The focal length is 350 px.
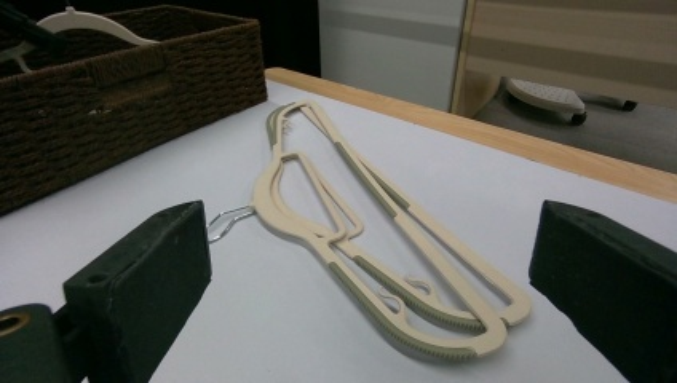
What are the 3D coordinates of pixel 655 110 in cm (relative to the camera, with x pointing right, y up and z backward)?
(157.2, 39.7, -170.7)

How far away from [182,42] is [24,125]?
18.7cm

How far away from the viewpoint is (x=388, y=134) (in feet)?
1.482

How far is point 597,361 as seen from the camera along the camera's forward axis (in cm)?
21.4

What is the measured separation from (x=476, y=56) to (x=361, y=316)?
1.414 metres

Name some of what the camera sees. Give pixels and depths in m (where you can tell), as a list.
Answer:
- hangers (360, 208)
- basket (128, 96): 0.401 m

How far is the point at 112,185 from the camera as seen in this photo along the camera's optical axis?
1.283 ft

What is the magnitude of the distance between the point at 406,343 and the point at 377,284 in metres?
0.052

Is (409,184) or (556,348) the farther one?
(409,184)

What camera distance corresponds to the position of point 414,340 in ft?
0.737

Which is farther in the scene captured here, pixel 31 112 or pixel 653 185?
pixel 653 185

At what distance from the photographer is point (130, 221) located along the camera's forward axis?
1.125 ft

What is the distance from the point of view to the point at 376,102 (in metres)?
0.575

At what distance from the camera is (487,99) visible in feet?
6.052

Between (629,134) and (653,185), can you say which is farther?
(629,134)

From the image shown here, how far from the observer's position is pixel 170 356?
231 millimetres

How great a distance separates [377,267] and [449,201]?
0.370 ft

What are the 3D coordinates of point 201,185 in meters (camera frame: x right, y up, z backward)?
(-0.151, 0.006, -0.384)
